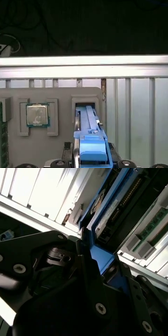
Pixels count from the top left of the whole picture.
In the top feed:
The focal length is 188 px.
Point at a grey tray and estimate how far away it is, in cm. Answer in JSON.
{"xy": [39, 96], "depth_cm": 29.9}
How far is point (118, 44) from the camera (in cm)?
111.5
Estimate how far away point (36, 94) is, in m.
0.300
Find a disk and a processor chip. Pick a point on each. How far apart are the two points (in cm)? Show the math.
Disk: at (92, 145), depth ≈ 11.9 cm
Processor chip: at (37, 115), depth ≈ 29.1 cm
Offset across the image ≈ 7.4 cm
Depth offset = 29.1 - 11.9 = 17.2 cm
Distance = sqrt(offset across the image^2 + depth offset^2) = sqrt(7.4^2 + 17.2^2) = 18.7 cm
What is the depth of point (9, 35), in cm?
113.2
